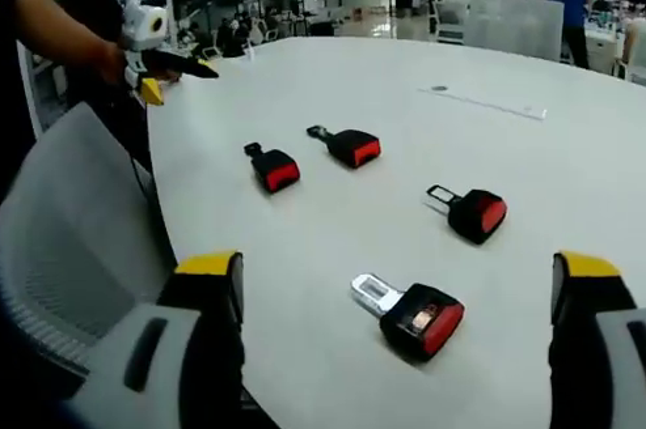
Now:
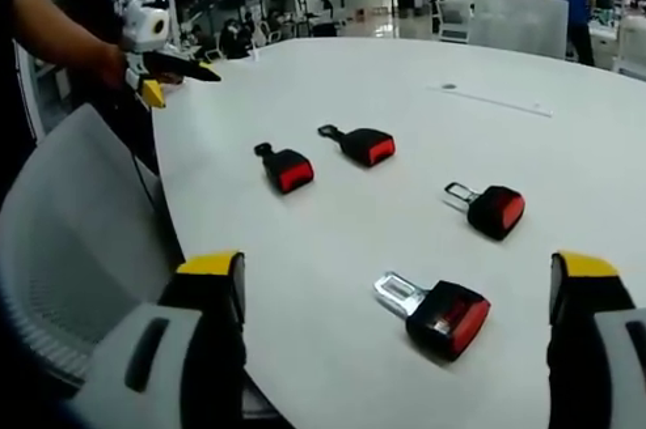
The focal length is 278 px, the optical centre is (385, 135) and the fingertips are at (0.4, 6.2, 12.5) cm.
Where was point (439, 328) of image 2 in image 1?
[410, 330]
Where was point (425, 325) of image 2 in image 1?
[397, 325]
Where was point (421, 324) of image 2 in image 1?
[393, 325]
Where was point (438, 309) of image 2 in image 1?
[410, 311]
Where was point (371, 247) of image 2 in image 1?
[354, 248]
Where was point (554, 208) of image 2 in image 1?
[538, 211]
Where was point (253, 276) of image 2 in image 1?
[249, 276]
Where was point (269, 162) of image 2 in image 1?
[257, 162]
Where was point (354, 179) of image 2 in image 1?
[339, 180]
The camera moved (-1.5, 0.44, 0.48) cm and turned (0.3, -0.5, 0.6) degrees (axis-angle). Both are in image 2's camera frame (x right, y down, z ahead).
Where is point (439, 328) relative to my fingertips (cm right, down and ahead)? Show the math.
In image 1: (410, 330)
Lens distortion: too large to triangulate
Estimated depth ≈ 14.0 cm
Right of the camera ≈ 3.4 cm
Down from the camera ≈ 12.1 cm
Offset = (right, down, depth) − fingertips = (3.4, 12.1, 14.0) − (0.4, 6.2, 12.5) = (3.0, 5.9, 1.5) cm
Between the fingers? no
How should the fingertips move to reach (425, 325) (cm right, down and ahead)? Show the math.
In image 1: (397, 325)
Lens distortion: too large to triangulate
Estimated depth ≈ 14.5 cm
Right of the camera ≈ 2.5 cm
Down from the camera ≈ 12.1 cm
Offset = (right, down, depth) − fingertips = (2.5, 12.1, 14.5) − (0.4, 6.2, 12.5) = (2.1, 5.9, 2.0) cm
Between the fingers? no
